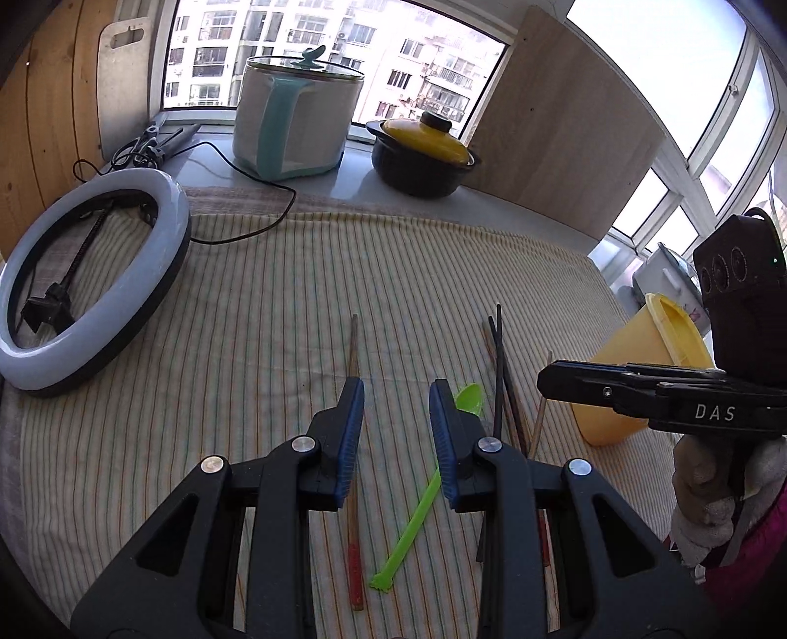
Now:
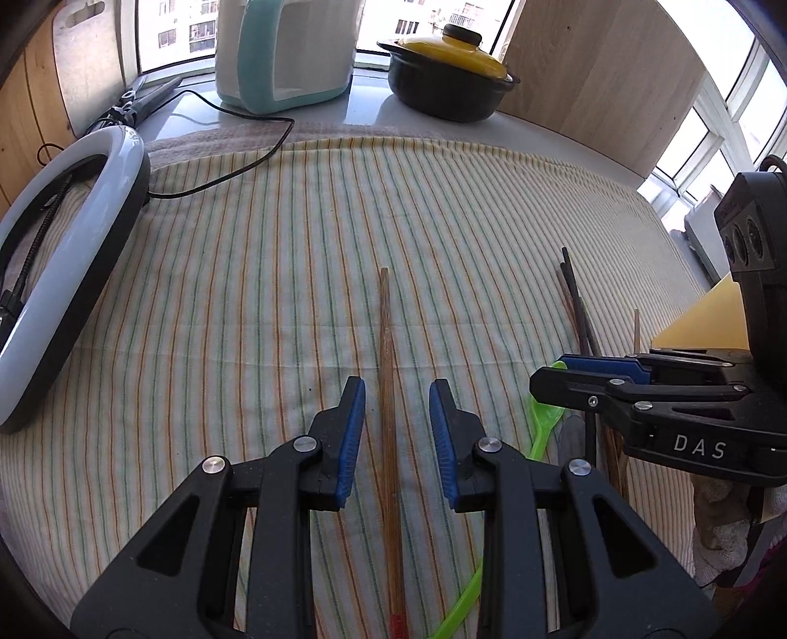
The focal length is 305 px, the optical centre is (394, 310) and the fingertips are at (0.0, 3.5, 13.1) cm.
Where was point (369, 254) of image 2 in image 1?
[345, 303]
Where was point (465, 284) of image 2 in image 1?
[410, 328]
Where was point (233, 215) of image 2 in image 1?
[252, 265]
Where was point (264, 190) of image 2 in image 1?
[274, 248]
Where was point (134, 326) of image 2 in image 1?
[177, 333]
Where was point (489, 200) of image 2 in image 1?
[437, 267]
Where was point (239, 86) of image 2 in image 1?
[257, 155]
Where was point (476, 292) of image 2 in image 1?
[417, 335]
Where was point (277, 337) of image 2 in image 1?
[283, 352]
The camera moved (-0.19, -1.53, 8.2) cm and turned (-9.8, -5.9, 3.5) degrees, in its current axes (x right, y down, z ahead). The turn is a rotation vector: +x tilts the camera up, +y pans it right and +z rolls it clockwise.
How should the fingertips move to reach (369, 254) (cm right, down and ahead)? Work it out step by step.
In image 1: (345, 303)
Lens distortion: small
With the camera's turn undone = (345, 303) rotated by (9.8, 5.9, -3.5) degrees = (374, 253)
Parallax in x = 374 − 369 = 5 px, too small to triangulate
Depth by eye ≈ 17.6 cm
Right of the camera = (x − centre x) × depth ÷ focal length = (369 − 394) × 17.6 ÷ 305 = -1.4 cm
Down from the camera = (y − centre y) × depth ÷ focal length = (254 − 310) × 17.6 ÷ 305 = -3.2 cm
Offset = (right, down, depth) − fingertips = (-1.4, -3.2, 17.6) − (0.0, 3.5, 13.1) = (-1.4, -6.7, 4.5) cm
Between the fingers? no
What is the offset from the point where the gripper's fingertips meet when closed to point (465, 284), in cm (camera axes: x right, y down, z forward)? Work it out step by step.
In image 1: (410, 328)
Lens distortion: small
With the camera's turn undone = (410, 328) rotated by (9.8, 5.9, -3.5) degrees = (441, 274)
Parallax in x = 441 − 465 = -24 px
Pixels from centre = 441 − 394 = 47 px
Depth = (focal length × move right − pixels from centre × move ahead) ÷ parallax = (305 × (-0.19) − 47 × 8.2) ÷ (-24) = (-57.95 − 385.4) ÷ (-24) = -443.35 ÷ (-24) = 18.5 cm
Right of the camera = (x − centre x) × depth ÷ focal length = (465 − 394) × 18.5 ÷ 305 = 4.3 cm
Down from the camera = (y − centre y) × depth ÷ focal length = (284 − 310) × 18.5 ÷ 305 = -1.6 cm
Offset = (right, down, depth) − fingertips = (4.3, -1.6, 18.5) − (0.0, 3.5, 13.1) = (4.3, -5.1, 5.4) cm
Between the fingers? no
